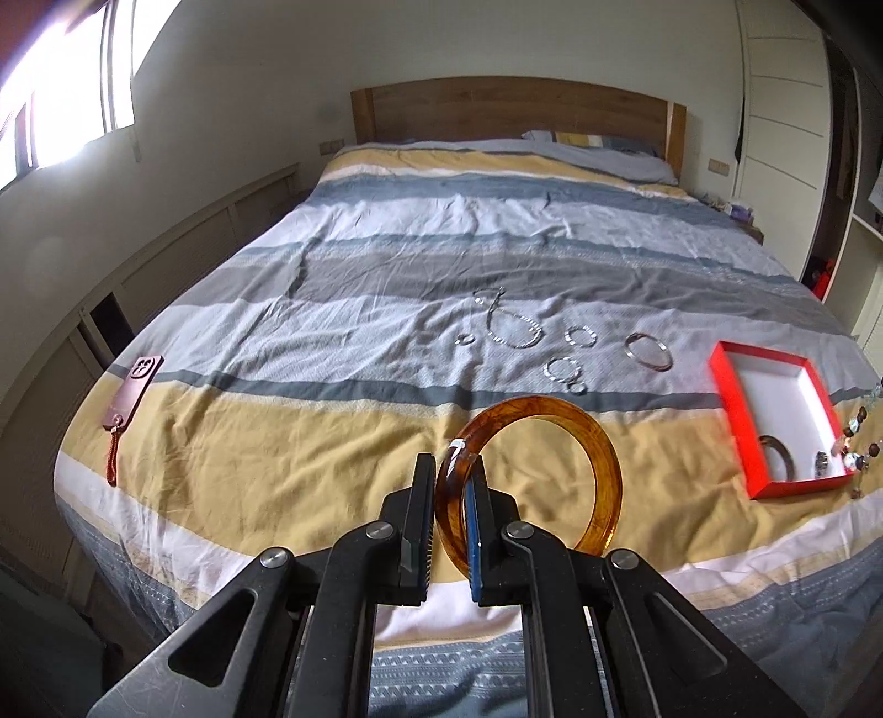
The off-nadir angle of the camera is 48°.
